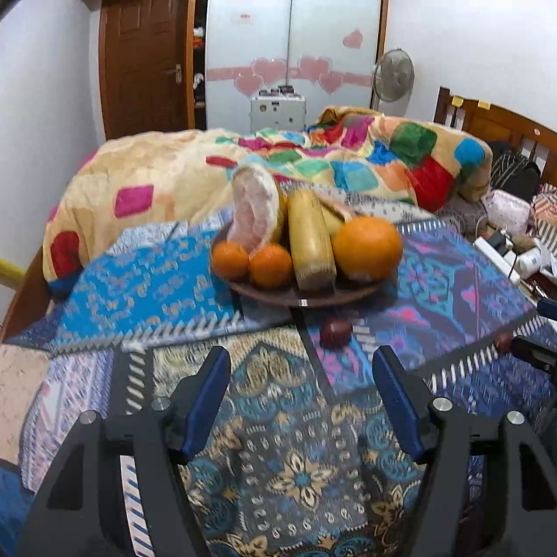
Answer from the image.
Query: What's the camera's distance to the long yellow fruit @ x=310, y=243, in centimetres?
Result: 21.7 centimetres.
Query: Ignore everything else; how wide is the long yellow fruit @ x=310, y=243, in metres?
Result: 0.034 metres.
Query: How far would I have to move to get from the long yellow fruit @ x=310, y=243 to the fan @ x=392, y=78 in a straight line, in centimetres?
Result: 182.3 centimetres.
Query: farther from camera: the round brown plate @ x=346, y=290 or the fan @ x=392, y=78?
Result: The fan.
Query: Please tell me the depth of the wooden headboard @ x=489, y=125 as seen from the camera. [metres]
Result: 1.006 metres.
